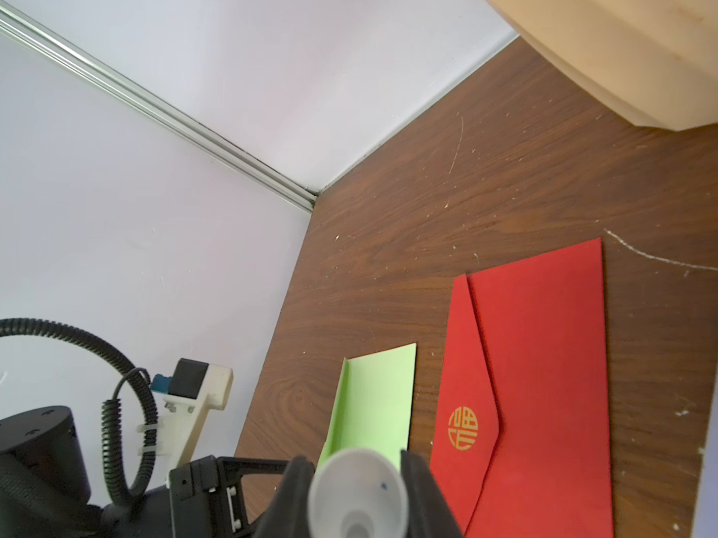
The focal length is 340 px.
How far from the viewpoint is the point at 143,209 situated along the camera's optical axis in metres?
0.608

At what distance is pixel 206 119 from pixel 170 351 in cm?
42.2

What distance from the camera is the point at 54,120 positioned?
549mm

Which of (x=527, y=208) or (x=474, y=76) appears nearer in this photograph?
(x=527, y=208)

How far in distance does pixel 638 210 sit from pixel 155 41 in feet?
2.144

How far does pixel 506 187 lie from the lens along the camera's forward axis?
0.316 metres

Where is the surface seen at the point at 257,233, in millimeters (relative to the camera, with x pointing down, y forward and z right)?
(-72, 727, -222)

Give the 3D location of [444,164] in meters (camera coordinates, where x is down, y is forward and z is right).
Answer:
(-0.120, 0.425, 0.104)

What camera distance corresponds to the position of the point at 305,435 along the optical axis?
1.358ft

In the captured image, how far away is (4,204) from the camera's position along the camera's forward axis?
19.53 inches

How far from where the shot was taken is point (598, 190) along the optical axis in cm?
24.3

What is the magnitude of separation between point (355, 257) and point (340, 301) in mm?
71

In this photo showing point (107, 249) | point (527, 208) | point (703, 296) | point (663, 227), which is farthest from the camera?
point (107, 249)

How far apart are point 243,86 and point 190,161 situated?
19.8 centimetres

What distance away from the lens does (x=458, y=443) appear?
24.1 cm

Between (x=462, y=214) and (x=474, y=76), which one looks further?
(x=474, y=76)

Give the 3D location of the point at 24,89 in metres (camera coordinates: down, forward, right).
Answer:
(-0.273, 0.531, -0.547)

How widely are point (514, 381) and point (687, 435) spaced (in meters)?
0.087

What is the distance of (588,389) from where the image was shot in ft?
0.637

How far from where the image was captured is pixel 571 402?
0.198 metres

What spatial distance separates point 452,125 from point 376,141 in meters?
0.184

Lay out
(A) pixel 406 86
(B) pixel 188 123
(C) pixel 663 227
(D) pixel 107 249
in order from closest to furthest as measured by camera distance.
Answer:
(C) pixel 663 227 < (A) pixel 406 86 < (D) pixel 107 249 < (B) pixel 188 123
